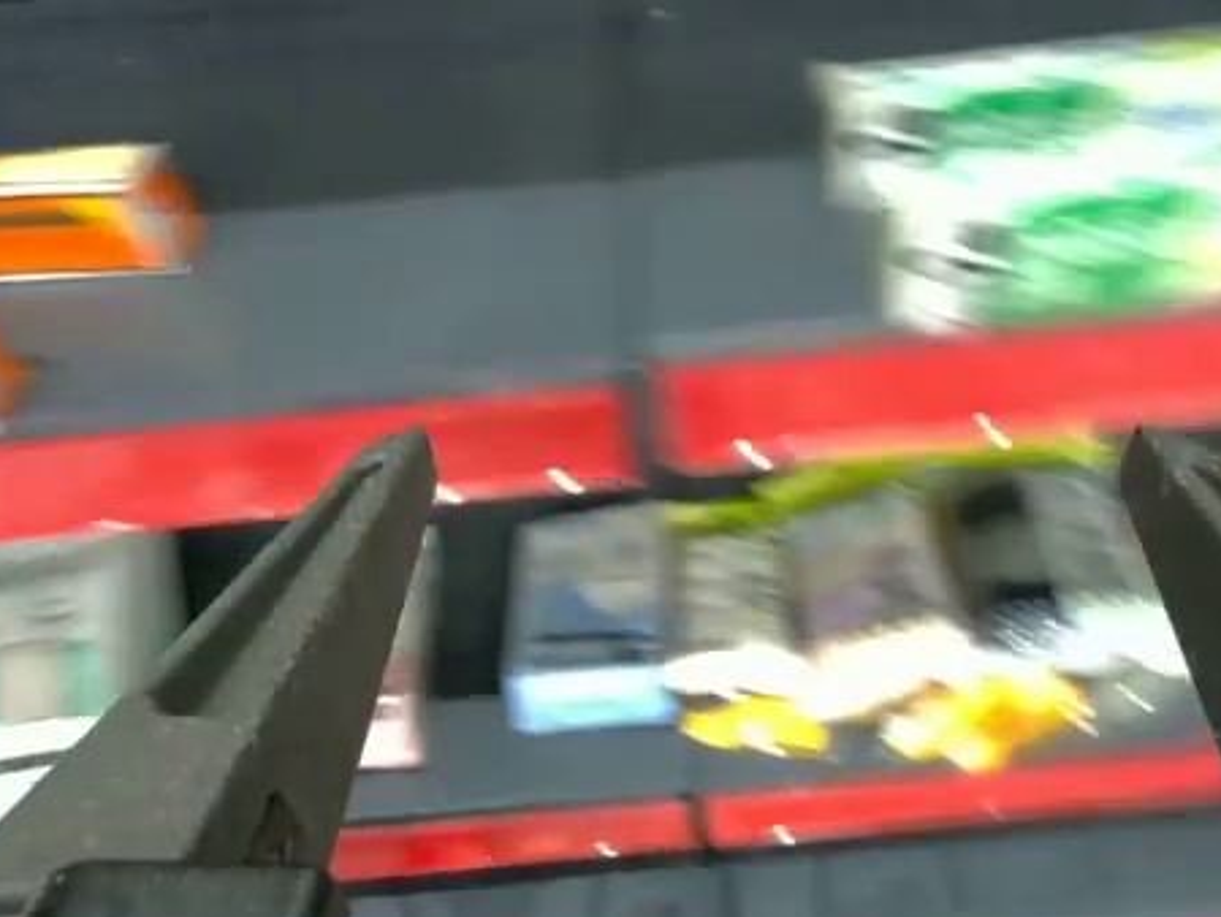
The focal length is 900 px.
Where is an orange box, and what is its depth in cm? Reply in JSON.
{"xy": [61, 212], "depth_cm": 38.5}
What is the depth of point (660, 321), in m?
0.36
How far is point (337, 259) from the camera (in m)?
0.41
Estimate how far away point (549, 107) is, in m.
0.50
